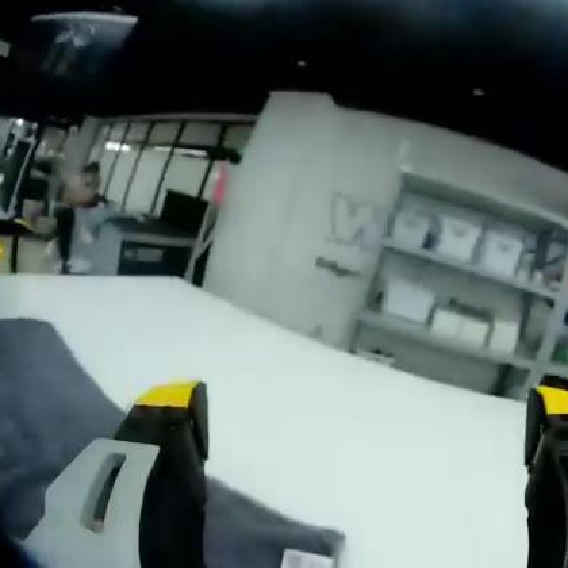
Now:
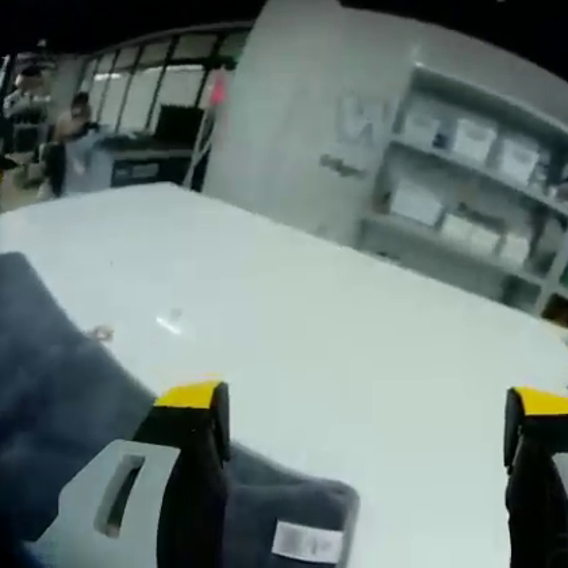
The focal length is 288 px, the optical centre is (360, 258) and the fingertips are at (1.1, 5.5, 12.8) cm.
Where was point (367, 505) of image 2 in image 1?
[355, 546]
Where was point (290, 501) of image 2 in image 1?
[289, 539]
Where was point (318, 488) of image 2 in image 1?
[314, 532]
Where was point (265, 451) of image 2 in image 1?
[271, 503]
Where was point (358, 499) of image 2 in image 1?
[344, 541]
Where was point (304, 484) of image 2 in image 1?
[301, 528]
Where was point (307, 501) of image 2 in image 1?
[303, 538]
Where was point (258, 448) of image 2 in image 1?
[265, 502]
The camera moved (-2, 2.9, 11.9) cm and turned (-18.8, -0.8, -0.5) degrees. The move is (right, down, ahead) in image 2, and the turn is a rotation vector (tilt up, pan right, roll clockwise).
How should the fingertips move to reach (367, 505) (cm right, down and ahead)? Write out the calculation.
Match in image 1: (355, 546)
Lens distortion: too large to triangulate
Depth by eye ≈ 19.2 cm
Right of the camera ≈ 0.6 cm
Down from the camera ≈ 22.7 cm
From the fingertips = (right, down, depth) - fingertips = (0.6, 22.7, 19.2) - (1.1, 5.5, 12.8) = (-0.5, 17.2, 6.4) cm
Is that point where the fingertips would close? no
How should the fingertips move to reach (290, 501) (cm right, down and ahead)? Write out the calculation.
Match in image 1: (289, 539)
Lens distortion: too large to triangulate
Depth by eye ≈ 17.2 cm
Right of the camera ≈ -6.0 cm
Down from the camera ≈ 20.5 cm
From the fingertips = (right, down, depth) - fingertips = (-6.0, 20.5, 17.2) - (1.1, 5.5, 12.8) = (-7.1, 15.0, 4.4) cm
Is that point where the fingertips would close? no
